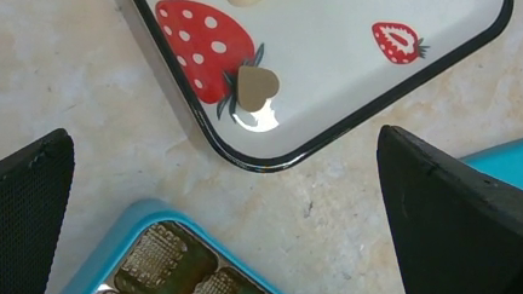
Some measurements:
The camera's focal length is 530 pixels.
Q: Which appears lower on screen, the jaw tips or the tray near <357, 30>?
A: The jaw tips
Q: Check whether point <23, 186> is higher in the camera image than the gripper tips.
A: No
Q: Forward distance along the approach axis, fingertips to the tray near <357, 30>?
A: Approximately 17.7cm
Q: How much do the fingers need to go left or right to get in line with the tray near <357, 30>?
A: Right: 9.2cm
